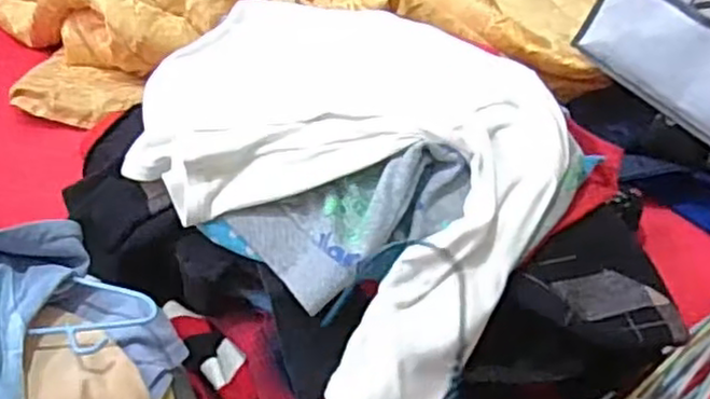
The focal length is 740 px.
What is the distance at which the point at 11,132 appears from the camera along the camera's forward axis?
97.0 cm

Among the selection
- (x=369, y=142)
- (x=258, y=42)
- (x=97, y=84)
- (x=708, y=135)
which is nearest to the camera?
(x=369, y=142)

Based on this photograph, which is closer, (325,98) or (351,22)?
(325,98)

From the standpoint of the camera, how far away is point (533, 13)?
52.65 inches

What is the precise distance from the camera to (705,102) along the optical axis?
0.815m

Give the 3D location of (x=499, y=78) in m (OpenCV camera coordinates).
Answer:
(0.123, -0.104, 0.643)

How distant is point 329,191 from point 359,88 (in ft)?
0.338

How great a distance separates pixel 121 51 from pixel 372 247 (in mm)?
619

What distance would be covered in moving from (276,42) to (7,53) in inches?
27.21

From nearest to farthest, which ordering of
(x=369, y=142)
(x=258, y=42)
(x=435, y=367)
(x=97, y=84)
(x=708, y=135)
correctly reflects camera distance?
1. (x=435, y=367)
2. (x=369, y=142)
3. (x=258, y=42)
4. (x=708, y=135)
5. (x=97, y=84)

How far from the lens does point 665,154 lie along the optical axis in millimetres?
884

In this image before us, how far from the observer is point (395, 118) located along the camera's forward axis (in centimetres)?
58.3

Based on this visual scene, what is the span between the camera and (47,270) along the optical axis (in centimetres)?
53.2

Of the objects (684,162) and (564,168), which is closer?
(564,168)

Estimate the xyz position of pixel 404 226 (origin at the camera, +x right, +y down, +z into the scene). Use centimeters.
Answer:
(3.7, 2.1, 56.4)

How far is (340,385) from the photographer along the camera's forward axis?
519 millimetres

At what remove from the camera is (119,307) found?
552mm

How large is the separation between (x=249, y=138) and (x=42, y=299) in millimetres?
192

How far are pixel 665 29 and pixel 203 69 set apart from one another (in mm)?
506

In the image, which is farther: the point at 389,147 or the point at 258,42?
the point at 258,42

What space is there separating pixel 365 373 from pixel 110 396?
0.561 ft

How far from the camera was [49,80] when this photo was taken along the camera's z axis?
998 mm

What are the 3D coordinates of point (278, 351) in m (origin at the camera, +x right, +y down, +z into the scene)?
(-0.056, 0.110, 0.541)
